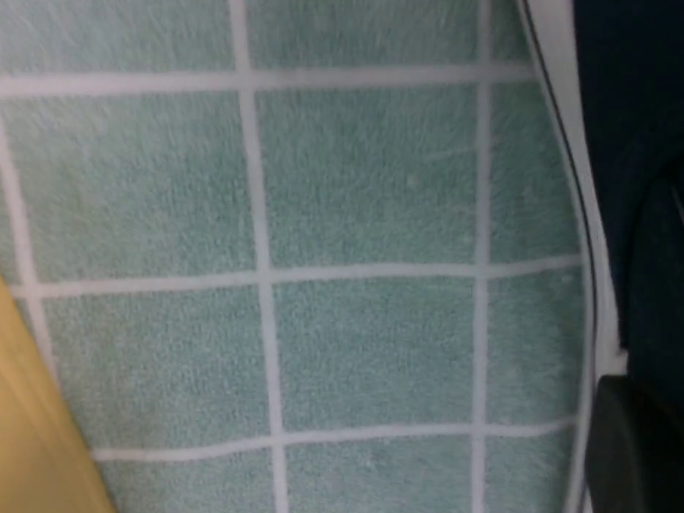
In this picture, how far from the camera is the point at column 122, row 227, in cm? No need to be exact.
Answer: Roughly 14 cm from the viewpoint.
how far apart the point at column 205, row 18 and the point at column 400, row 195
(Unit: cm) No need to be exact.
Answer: approx 5 cm
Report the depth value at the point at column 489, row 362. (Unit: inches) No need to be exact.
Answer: Estimated at 6 in.
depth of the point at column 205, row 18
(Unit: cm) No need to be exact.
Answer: I'd say 13 cm.
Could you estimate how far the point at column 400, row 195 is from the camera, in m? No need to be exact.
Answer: Estimated at 0.14 m.
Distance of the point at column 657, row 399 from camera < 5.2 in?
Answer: yep
